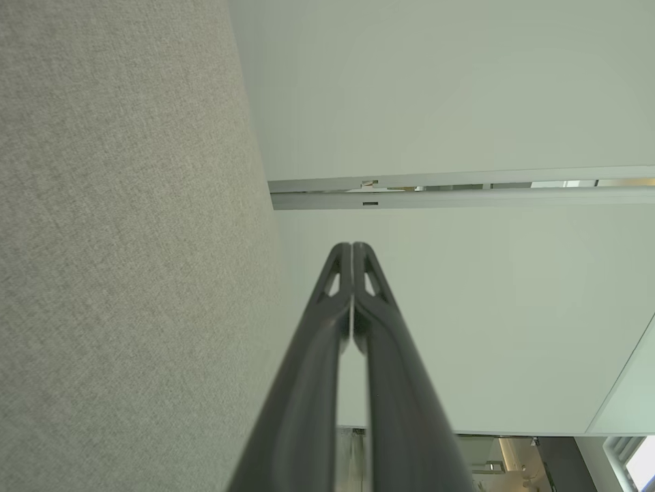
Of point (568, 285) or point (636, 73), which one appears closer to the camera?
point (636, 73)

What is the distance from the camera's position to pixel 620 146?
598 millimetres

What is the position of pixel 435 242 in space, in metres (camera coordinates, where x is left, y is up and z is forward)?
(-0.262, 0.009, 0.780)

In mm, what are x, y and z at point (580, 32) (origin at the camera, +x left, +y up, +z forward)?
(-429, 362, 510)

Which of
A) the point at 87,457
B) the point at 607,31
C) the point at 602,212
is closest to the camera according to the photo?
the point at 87,457

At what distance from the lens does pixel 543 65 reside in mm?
545

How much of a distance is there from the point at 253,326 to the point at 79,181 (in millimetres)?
237

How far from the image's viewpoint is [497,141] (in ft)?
2.070

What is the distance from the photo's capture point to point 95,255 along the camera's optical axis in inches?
6.92

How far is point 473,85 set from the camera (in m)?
0.583

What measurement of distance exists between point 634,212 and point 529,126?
319mm

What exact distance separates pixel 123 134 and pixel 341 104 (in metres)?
0.517

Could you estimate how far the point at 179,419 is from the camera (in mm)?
240

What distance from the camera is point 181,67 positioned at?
249mm

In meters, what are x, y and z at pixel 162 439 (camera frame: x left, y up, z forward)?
(0.109, -0.128, 0.224)

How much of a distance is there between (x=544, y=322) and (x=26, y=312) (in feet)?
3.297

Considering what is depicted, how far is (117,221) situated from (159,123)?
76 millimetres

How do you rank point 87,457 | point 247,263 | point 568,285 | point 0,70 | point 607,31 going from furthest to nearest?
1. point 568,285
2. point 607,31
3. point 247,263
4. point 87,457
5. point 0,70

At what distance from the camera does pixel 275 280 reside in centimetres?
44.3

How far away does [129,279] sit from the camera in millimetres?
199

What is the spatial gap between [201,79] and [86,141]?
140 millimetres

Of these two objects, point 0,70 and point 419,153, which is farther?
point 419,153

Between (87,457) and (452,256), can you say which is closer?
(87,457)
